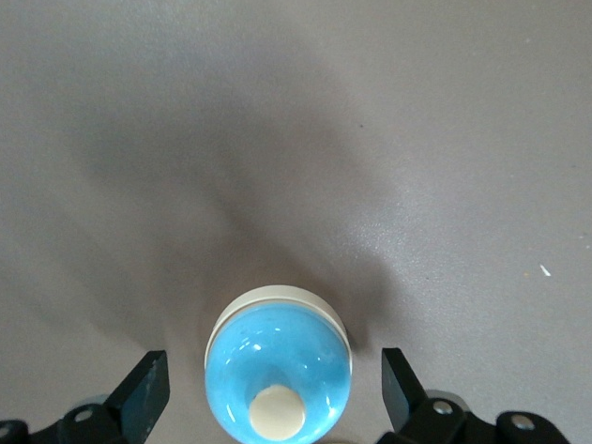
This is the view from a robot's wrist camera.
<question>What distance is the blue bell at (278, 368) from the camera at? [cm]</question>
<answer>12.1 cm</answer>
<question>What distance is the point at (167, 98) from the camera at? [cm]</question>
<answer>15.0 cm</answer>
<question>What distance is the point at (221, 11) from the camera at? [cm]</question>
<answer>14.5 cm</answer>
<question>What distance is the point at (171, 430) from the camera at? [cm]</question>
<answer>16.8 cm</answer>
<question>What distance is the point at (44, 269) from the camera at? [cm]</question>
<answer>15.9 cm</answer>
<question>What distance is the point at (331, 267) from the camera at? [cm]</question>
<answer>15.8 cm</answer>
